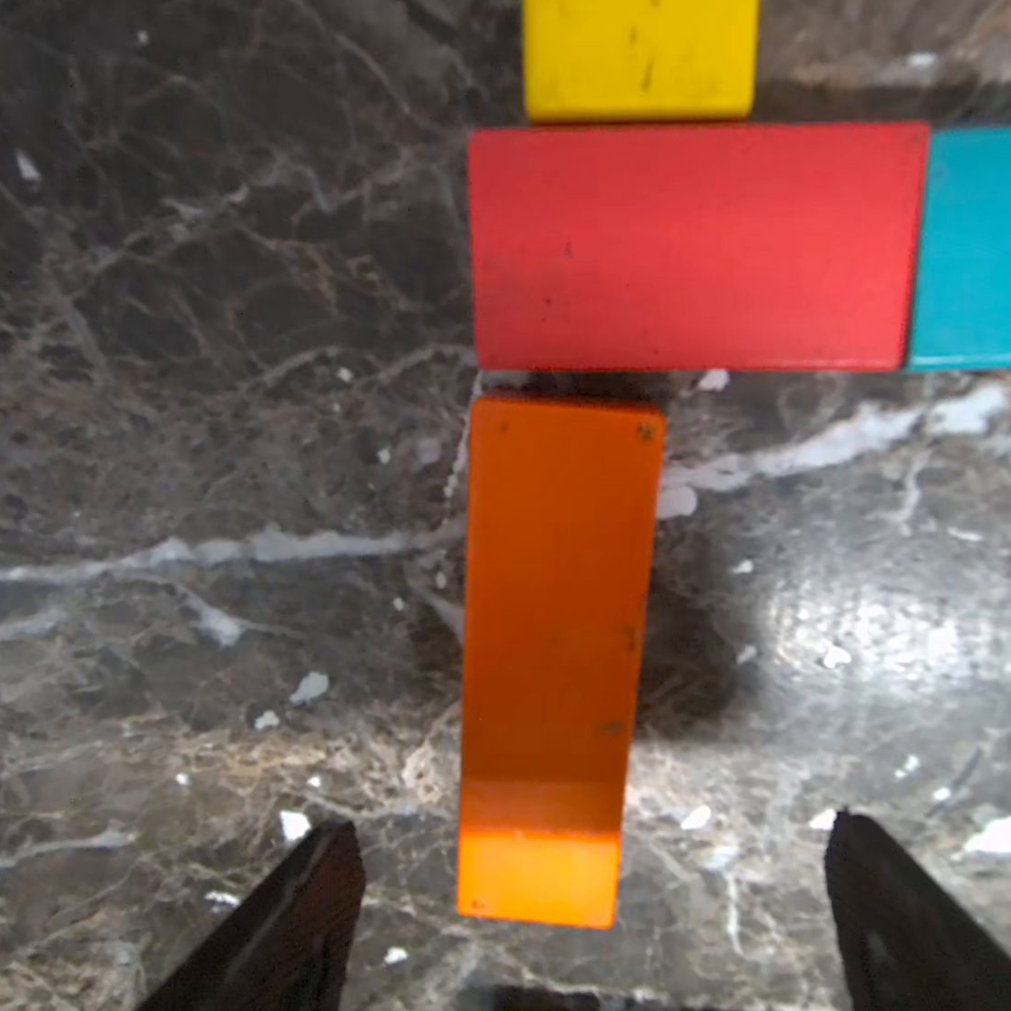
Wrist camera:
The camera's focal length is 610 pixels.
Q: For a two-finger grasp, how wide is the orange block near (550, 628), in mm? No need to be exact.
A: roughly 29 mm
Q: Can you estimate how long the orange block near (550, 628) is, in mm? No need to be exact.
A: roughly 89 mm
Q: Give the depth of the orange block near (550, 628) relative to the camera. (in mm) No need to be exact.
A: roughly 98 mm
Q: Distance of the yellow block near (639, 44) from the lens, in mm? No need to be exact.
A: roughly 77 mm
Q: I want to know how far the red block near (691, 246) is from the camera. (in mm) No need to be exact.
A: roughly 83 mm
Q: How far off is the yellow block near (639, 44) from the orange block near (550, 628), in mm? No need to be exact.
A: roughly 77 mm
